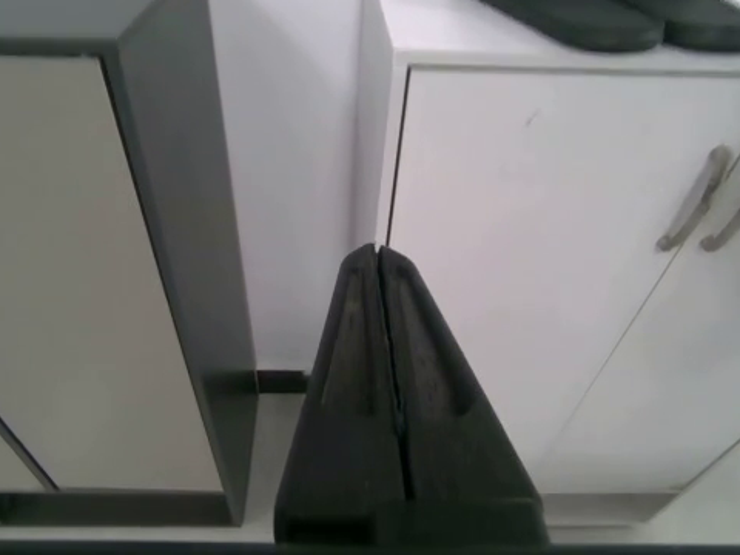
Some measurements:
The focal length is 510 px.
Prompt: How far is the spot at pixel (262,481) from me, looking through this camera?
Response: 76.5 cm

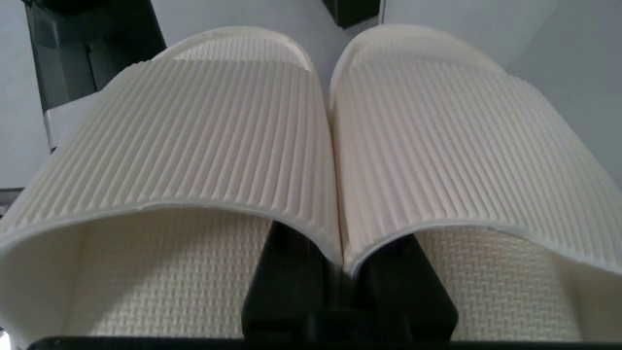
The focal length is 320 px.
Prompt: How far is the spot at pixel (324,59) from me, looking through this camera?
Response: 74.5 cm

